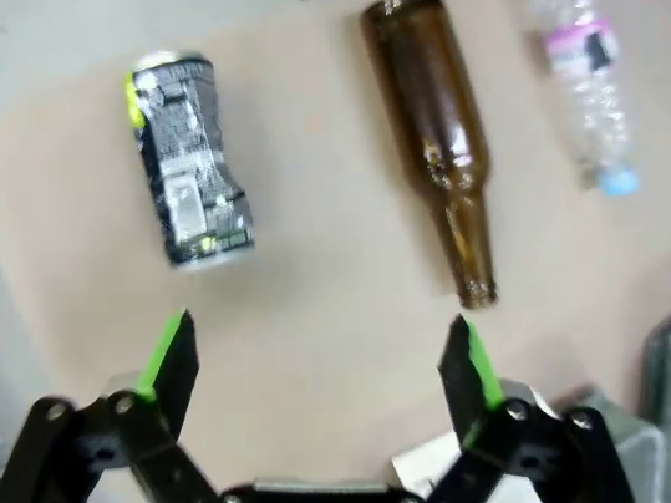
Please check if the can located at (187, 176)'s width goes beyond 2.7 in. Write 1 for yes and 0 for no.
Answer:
0
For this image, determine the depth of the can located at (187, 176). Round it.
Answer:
23 cm.
